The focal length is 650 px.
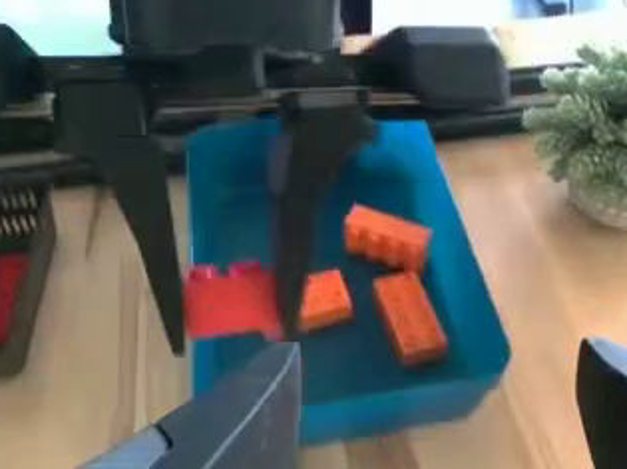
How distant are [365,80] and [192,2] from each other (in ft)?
0.254

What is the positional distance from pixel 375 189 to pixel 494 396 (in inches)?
8.25

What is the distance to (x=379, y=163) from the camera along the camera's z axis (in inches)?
22.14

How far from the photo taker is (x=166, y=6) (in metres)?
0.173

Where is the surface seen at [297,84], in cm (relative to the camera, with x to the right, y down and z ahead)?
(-0.4, -5.0, 21.7)

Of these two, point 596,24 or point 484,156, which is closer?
point 484,156

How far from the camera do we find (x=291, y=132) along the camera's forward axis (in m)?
0.217

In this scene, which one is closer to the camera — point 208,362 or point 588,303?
point 208,362

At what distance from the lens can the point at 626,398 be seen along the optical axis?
0.082 m

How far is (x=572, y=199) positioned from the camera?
523mm

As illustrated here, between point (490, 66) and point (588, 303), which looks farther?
point (588, 303)

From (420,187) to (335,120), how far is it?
1.058ft

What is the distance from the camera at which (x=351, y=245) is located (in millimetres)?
501

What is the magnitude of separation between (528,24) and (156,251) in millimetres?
650

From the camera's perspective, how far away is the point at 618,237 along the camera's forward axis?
0.509 m

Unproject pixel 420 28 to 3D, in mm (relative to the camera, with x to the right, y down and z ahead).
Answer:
(39, -73, 227)

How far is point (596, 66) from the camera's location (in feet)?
1.474

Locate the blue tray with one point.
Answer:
[462, 364]
